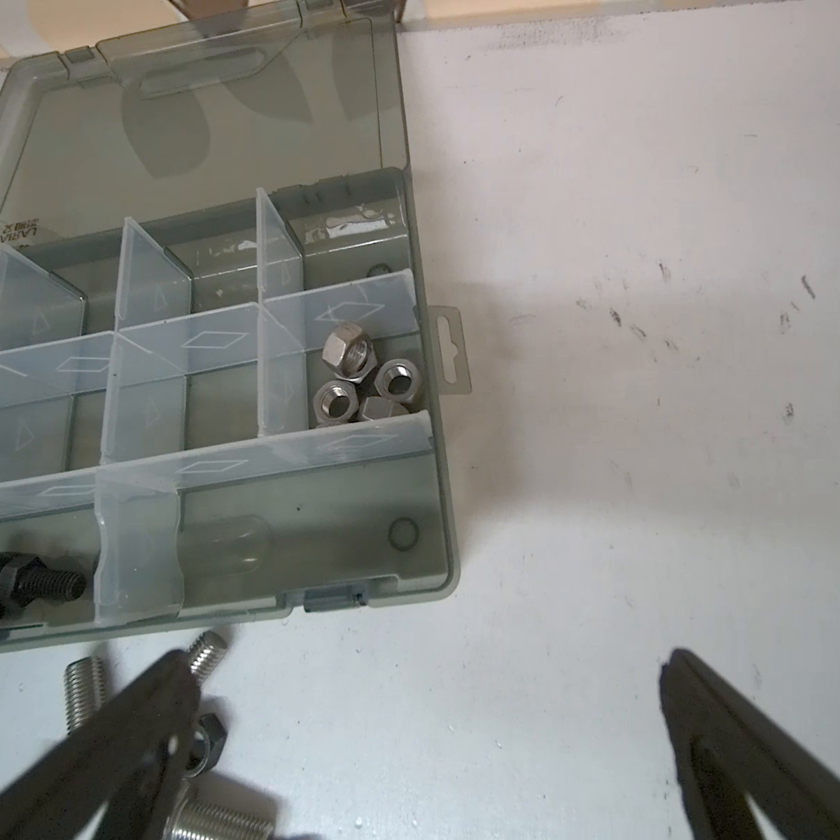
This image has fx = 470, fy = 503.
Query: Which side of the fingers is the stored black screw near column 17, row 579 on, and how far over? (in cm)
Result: 20.8 cm to the left
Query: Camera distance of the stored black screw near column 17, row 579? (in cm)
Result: 24.2 cm
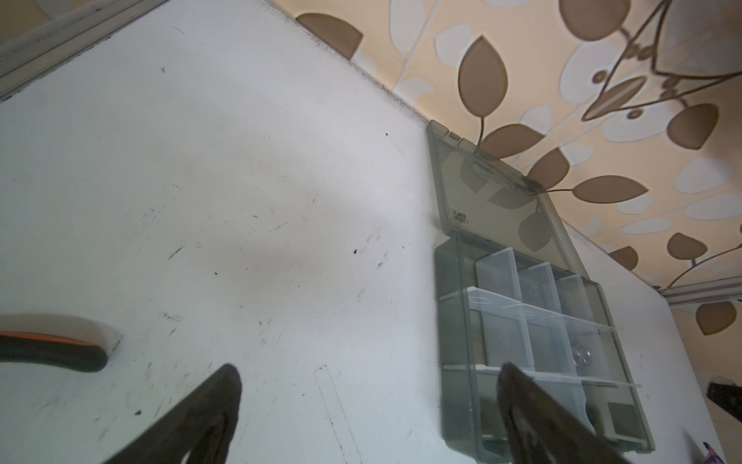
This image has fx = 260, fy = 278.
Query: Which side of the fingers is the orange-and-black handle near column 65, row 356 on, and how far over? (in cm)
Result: 16.8 cm to the left
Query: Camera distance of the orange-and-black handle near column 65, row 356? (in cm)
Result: 14.2 cm
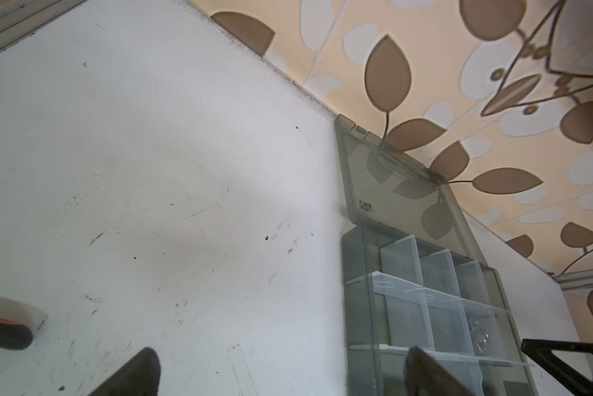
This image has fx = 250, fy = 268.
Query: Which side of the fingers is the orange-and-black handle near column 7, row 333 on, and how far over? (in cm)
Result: 16.6 cm to the left
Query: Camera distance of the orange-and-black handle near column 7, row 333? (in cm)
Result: 14.9 cm
